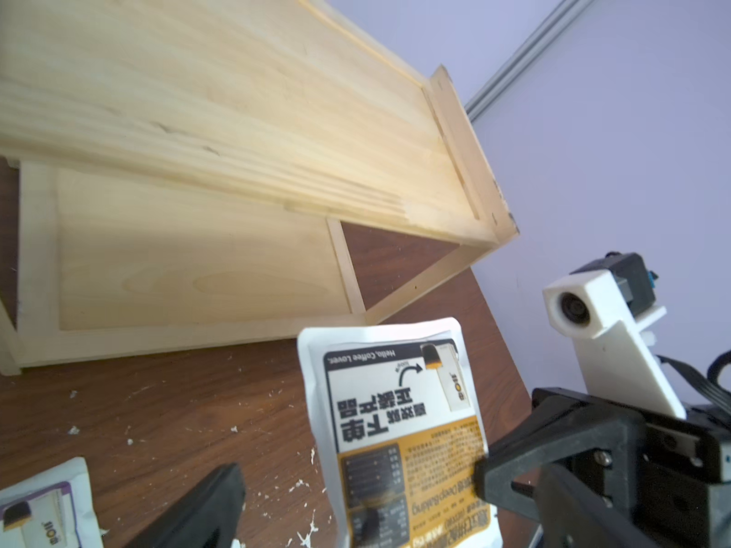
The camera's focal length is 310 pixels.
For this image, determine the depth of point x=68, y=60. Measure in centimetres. 10.3 centimetres
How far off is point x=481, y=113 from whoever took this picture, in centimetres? 67.1 centimetres
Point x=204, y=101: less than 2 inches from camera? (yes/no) no
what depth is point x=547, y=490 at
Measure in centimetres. 7.9 centimetres
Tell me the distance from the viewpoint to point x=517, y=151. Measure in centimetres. 62.5 centimetres
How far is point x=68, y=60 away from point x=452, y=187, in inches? 8.5 inches
